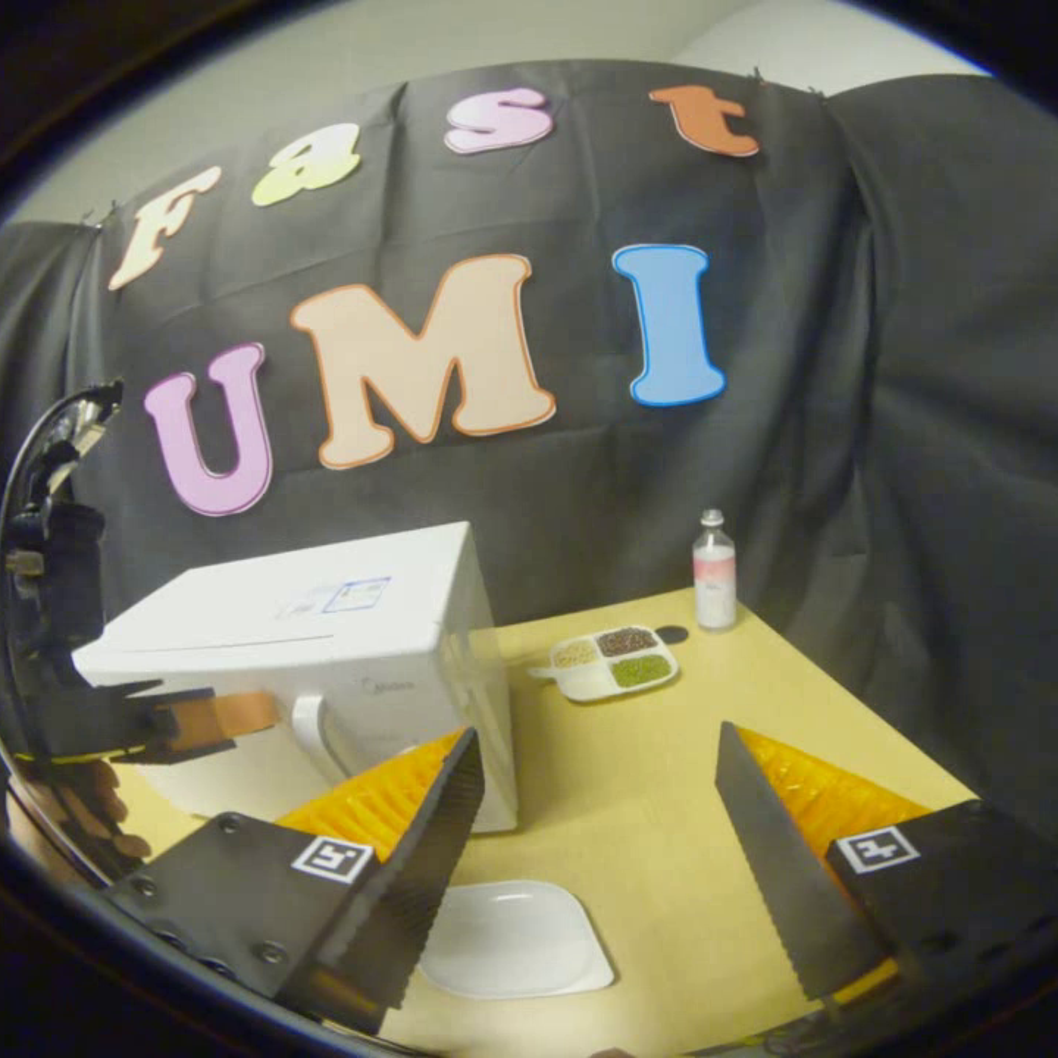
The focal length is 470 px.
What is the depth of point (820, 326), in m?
0.71
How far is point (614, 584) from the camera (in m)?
0.83
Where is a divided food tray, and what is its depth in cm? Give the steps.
Position in the image: (610, 663)
Edge pixels: (547, 678), (669, 650)
Size in pixels = sqrt((669 - 547)^2 + (678 - 650)^2) = 125 px
True size ≈ 17.5 cm
Distance from the camera = focal length * true size / size in pixels = 470 * 17.5 / 125 = 65.8 cm
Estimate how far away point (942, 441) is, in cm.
65.4
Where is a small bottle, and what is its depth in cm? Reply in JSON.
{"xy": [714, 569], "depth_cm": 66.0}
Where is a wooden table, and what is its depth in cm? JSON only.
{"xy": [667, 794], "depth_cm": 40.0}
